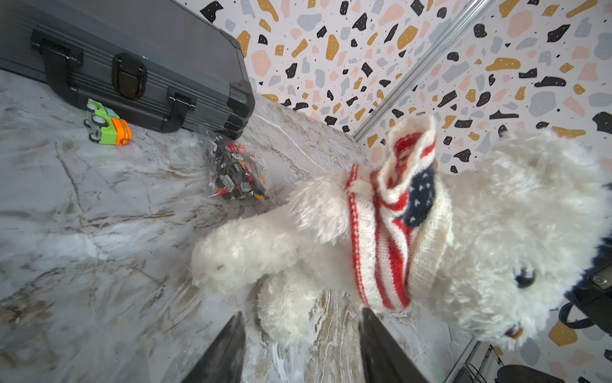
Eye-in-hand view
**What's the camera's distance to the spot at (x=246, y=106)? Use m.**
0.352

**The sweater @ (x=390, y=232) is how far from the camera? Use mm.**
128

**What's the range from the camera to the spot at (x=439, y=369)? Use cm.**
41.2

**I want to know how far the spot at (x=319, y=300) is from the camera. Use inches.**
13.1

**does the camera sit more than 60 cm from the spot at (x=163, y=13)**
no

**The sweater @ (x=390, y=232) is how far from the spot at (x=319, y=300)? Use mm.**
242

